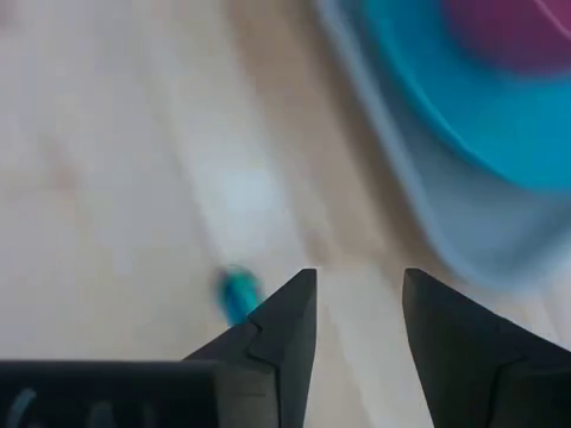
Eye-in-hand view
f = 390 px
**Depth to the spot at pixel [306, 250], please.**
The spot at pixel [306, 250] sits 204 millimeters from the camera.

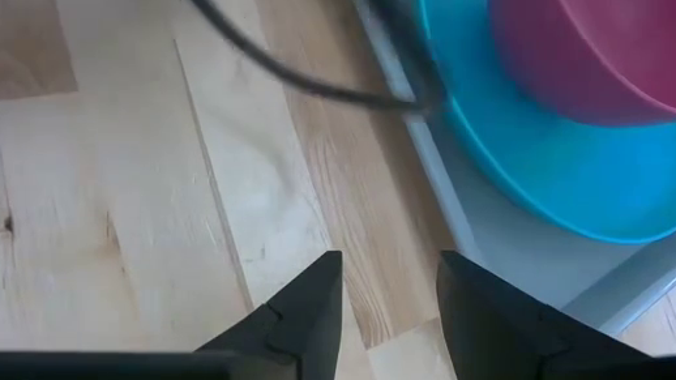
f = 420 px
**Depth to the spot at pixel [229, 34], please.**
The spot at pixel [229, 34] sits 216 millimeters from the camera.

